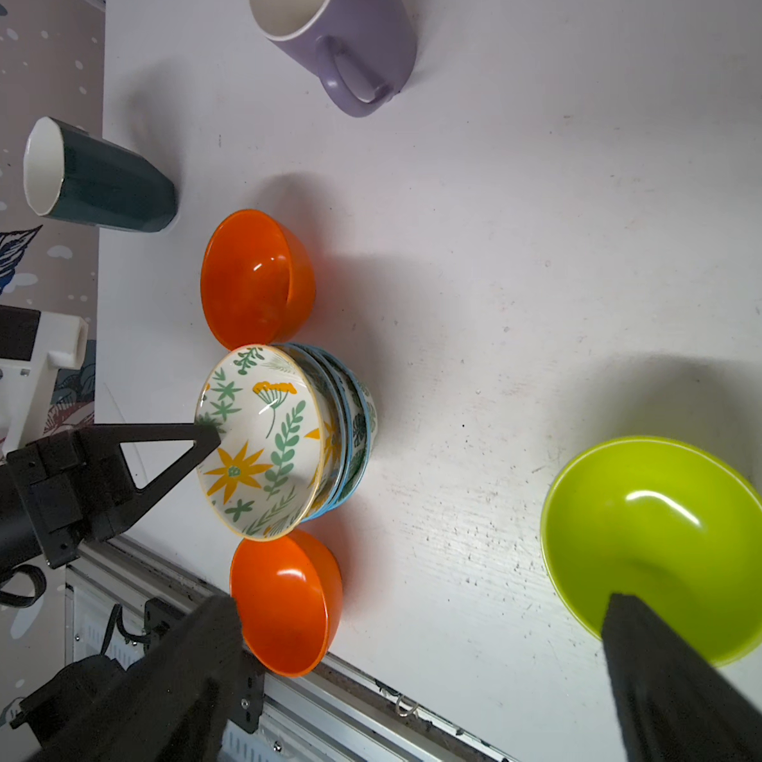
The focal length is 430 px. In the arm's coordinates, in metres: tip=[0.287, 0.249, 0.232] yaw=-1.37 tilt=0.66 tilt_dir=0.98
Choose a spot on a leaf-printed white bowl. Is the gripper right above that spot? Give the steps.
Leaf-printed white bowl: pixel (262, 477)
Where the gripper would land: (563, 470)
Error right in the picture ≈ -0.208 m
Error up in the picture ≈ -0.023 m
Picture right, in the arm's axes = (cos(yaw), sin(yaw)) = (cos(-1.37), sin(-1.37)) = (0.199, -0.980)
Picture up, in the arm's axes = (-sin(yaw), cos(yaw)) = (0.980, 0.199)
Move = error right * picture right + error up * picture up = -0.208 * (0.199, -0.980) + (-0.023) * (0.980, 0.199) = (-0.064, 0.199) m
New position = tip + move = (0.287, 0.249) + (-0.064, 0.199) = (0.223, 0.448) m
Distance to move = sqrt((-0.064)^2 + 0.199^2) = 0.209 m
Lined up (within 0.02 m)? 0.209 >= 0.02, so no
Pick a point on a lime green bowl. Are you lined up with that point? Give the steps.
Lime green bowl: pixel (660, 528)
Where the gripper would land: (563, 470)
Error right in the picture ≈ 0.047 m
Error up in the picture ≈ -0.035 m
Picture right, in the arm's axes = (cos(yaw), sin(yaw)) = (cos(-1.37), sin(-1.37)) = (0.199, -0.980)
Picture up, in the arm's axes = (-sin(yaw), cos(yaw)) = (0.980, 0.199)
Move = error right * picture right + error up * picture up = 0.047 * (0.199, -0.980) + (-0.035) * (0.980, 0.199) = (-0.025, -0.053) m
New position = tip + move = (0.287, 0.249) + (-0.025, -0.053) = (0.262, 0.196) m
Distance to move = sqrt((-0.025)^2 + (-0.053)^2) = 0.059 m
Lined up (within 0.02 m)? 0.059 >= 0.02, so no
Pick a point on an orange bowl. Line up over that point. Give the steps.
Orange bowl: pixel (259, 284)
Where the gripper would land: (563, 470)
Error right in the picture ≈ -0.277 m
Error up in the picture ≈ 0.124 m
Picture right, in the arm's axes = (cos(yaw), sin(yaw)) = (cos(-1.37), sin(-1.37)) = (0.199, -0.980)
Picture up, in the arm's axes = (-sin(yaw), cos(yaw)) = (0.980, 0.199)
Move = error right * picture right + error up * picture up = -0.277 * (0.199, -0.980) + 0.124 * (0.980, 0.199) = (0.066, 0.296) m
New position = tip + move = (0.287, 0.249) + (0.066, 0.296) = (0.353, 0.545) m
Distance to move = sqrt(0.066^2 + 0.296^2) = 0.303 m
Lined up before the move (within 0.02 m)? 0.303 >= 0.02, so no
